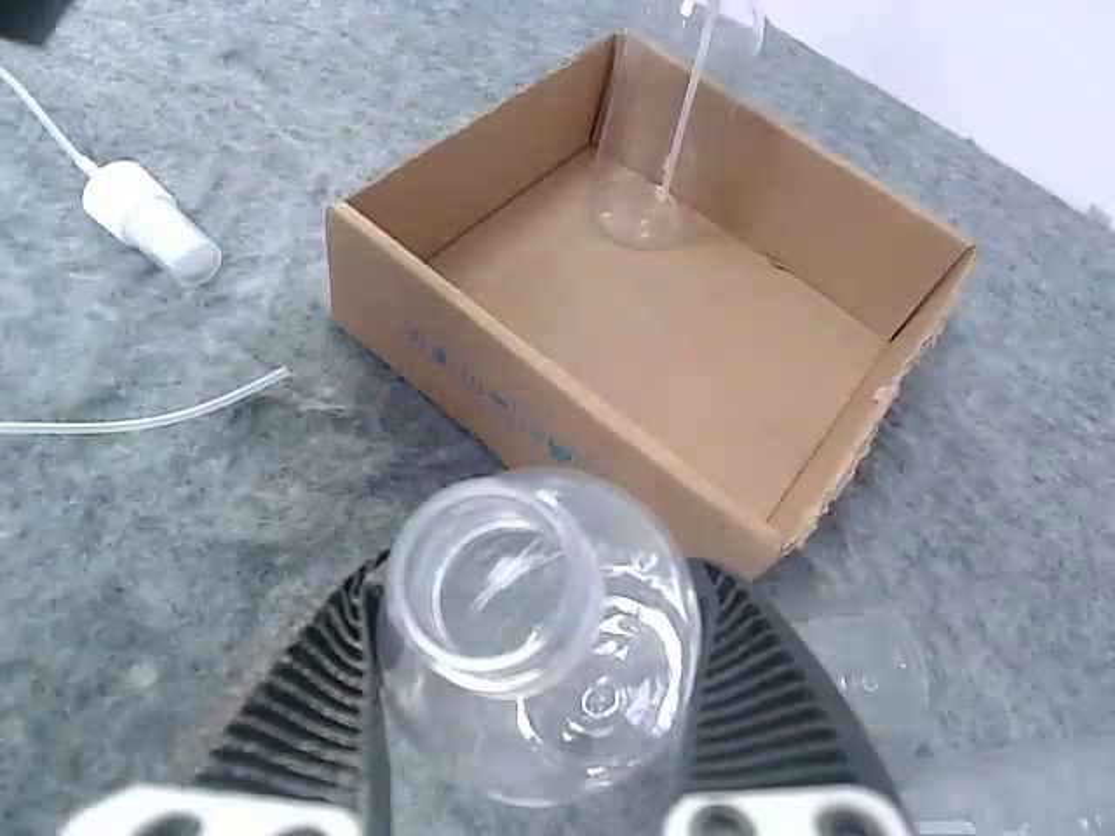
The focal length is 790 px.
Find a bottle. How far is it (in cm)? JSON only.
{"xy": [540, 617], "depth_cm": 11.7}
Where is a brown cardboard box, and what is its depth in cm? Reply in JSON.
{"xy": [718, 373], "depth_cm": 31.7}
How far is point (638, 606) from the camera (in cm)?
11.9
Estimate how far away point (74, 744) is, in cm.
20.5
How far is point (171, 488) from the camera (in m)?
0.24
